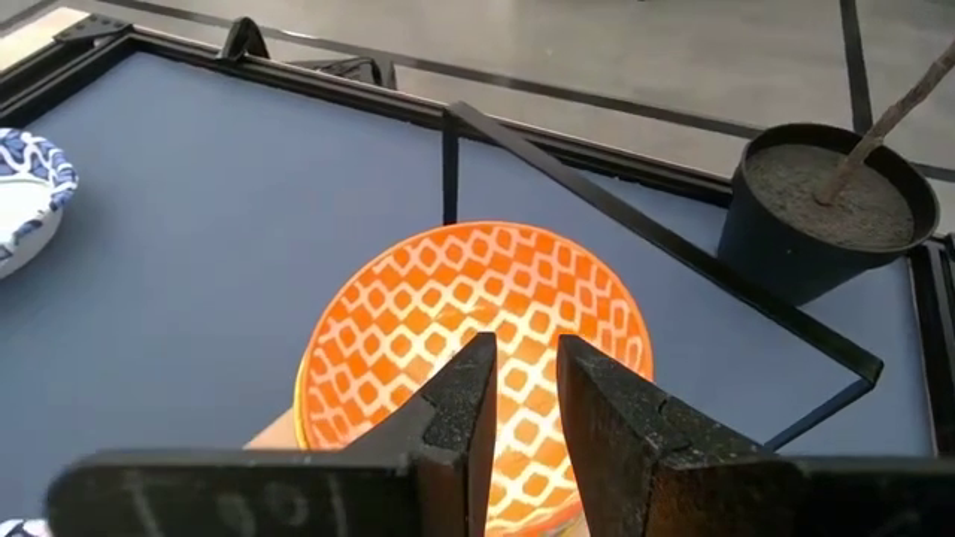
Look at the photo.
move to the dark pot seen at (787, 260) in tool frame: Right: 192 mm, down: 51 mm, forward: 210 mm
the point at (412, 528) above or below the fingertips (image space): Below
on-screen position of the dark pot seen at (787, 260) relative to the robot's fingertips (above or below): Above
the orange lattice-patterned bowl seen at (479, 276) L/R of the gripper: Left
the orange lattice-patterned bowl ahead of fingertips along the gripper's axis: 99 mm
